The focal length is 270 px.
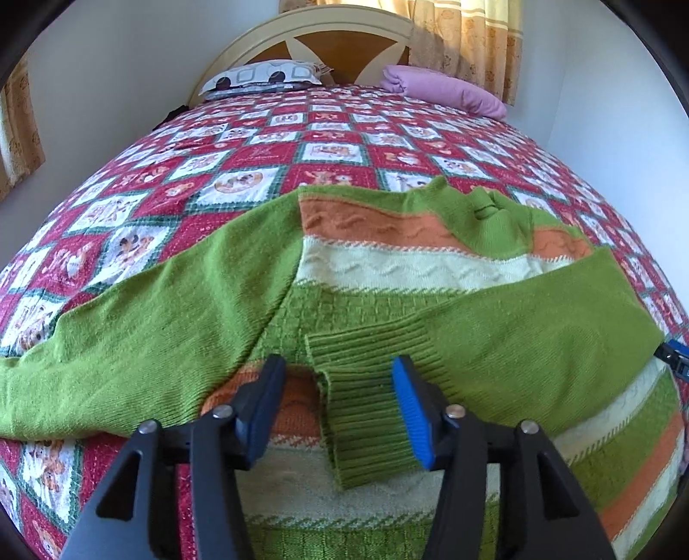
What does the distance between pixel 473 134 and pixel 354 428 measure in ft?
2.249

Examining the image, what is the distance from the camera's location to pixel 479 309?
14.0cm

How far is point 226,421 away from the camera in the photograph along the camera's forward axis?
0.222ft

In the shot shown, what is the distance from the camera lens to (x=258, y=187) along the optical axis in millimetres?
230

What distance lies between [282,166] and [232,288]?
0.600 ft

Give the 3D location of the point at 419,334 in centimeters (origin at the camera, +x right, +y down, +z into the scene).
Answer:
(4.2, 2.1, 12.9)

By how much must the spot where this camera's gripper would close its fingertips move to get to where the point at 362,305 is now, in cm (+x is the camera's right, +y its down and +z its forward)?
(1.4, -2.8, 1.3)

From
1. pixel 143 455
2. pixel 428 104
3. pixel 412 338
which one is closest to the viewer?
pixel 143 455

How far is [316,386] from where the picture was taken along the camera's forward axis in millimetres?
110

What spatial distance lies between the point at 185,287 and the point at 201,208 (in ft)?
0.343

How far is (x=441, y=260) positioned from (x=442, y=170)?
0.191 meters

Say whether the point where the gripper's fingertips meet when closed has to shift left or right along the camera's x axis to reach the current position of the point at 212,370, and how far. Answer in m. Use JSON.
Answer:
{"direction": "left", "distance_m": 0.056}

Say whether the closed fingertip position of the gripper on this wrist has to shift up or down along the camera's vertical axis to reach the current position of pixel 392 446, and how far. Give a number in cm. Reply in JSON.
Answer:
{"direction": "down", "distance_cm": 2.8}

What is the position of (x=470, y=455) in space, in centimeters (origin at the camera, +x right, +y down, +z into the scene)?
(3.5, 4.3, 5.3)

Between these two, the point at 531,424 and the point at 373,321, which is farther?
the point at 373,321

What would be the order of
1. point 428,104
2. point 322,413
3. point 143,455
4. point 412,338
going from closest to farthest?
point 143,455, point 322,413, point 412,338, point 428,104

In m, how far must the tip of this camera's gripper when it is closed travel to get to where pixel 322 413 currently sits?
0.033

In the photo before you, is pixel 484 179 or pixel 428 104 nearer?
pixel 484 179

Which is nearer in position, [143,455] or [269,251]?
[143,455]

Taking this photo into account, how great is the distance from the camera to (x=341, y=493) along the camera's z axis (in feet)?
0.269

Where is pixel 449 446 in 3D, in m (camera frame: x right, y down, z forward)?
(0.032, 0.044, 0.062)

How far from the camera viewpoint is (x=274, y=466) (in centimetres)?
8.6

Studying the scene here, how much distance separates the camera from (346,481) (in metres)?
0.084

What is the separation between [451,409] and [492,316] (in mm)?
87

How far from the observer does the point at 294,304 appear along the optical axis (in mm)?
139

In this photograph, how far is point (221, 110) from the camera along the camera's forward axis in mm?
641

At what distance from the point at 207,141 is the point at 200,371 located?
449 mm
